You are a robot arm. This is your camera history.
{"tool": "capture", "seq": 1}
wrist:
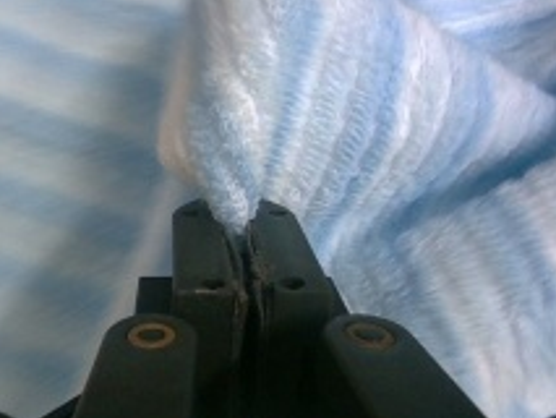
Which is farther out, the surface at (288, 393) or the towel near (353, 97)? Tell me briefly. The towel near (353, 97), by depth.
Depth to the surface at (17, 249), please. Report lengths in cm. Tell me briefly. Maybe 13.7 cm.
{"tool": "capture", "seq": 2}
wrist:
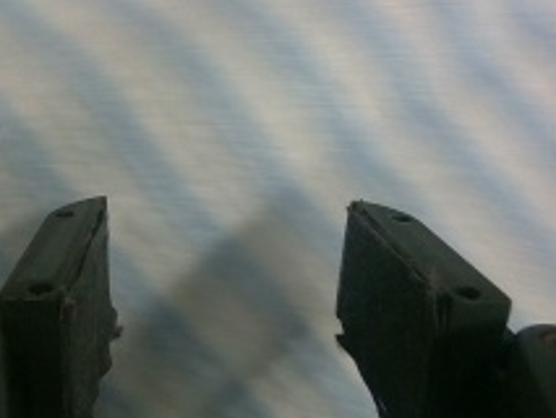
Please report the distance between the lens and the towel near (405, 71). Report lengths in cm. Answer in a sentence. The towel near (405, 71) sits about 15.8 cm away.
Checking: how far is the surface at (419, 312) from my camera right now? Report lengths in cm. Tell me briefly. Estimated at 8.3 cm.
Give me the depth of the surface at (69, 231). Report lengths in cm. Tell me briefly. Somewhere near 8.8 cm.
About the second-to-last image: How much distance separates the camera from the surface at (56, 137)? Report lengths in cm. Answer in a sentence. I'd say 14.5 cm.
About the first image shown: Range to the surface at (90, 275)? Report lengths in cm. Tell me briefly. About 13.9 cm from the camera.
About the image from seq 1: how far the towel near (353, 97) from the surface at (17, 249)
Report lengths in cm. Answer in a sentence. It comes to 9.3 cm.
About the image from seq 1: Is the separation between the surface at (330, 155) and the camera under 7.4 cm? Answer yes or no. No.
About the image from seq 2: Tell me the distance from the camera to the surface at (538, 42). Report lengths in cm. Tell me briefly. Estimated at 17.1 cm.
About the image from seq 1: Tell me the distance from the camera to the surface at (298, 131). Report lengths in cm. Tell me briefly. Around 13.3 cm.
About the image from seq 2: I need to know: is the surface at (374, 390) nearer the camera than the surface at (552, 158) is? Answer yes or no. Yes.
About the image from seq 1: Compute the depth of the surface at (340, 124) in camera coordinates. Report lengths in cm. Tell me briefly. 14.1 cm from the camera.
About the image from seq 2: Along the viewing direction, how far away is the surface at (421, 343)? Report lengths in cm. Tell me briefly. Roughly 8.2 cm from the viewpoint.
